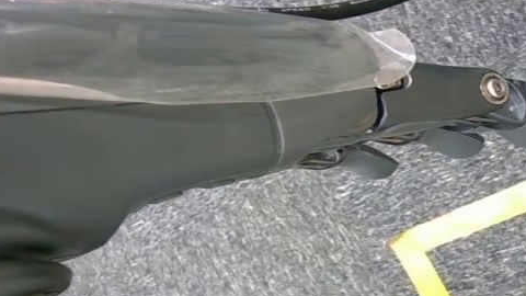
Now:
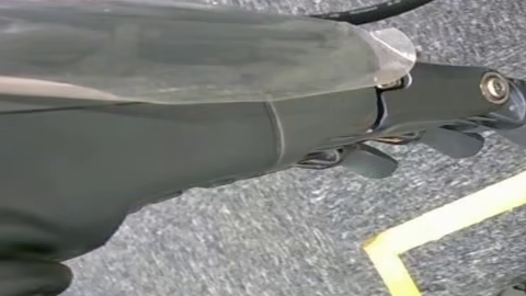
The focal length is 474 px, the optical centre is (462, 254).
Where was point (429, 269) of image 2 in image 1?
[457, 267]
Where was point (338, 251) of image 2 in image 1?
[363, 248]
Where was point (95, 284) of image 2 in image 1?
[118, 280]
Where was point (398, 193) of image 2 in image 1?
[426, 189]
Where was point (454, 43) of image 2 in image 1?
[486, 33]
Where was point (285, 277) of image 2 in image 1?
[309, 274]
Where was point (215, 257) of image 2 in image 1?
[237, 253]
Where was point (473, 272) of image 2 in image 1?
[503, 270]
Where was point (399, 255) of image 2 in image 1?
[426, 253]
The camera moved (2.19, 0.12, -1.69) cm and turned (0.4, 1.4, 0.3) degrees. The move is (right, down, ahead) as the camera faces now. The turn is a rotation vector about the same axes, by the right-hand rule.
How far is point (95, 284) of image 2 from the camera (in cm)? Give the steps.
Match in image 1: (118, 280)
Lens distortion: small
Without the rotation = (118, 280) rotated by (-0.4, -1.4, -0.3) degrees = (100, 286)
Shift in x = 100 − 95 = 5 px, too small to triangulate
Depth by eye ≈ 75.8 cm
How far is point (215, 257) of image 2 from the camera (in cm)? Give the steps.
Match in image 1: (237, 253)
Lens distortion: small
Without the rotation = (237, 253) rotated by (-0.4, -1.4, -0.3) degrees = (223, 258)
Shift in x = 223 − 215 = 8 px, too small to triangulate
Depth by eye ≈ 68.2 cm
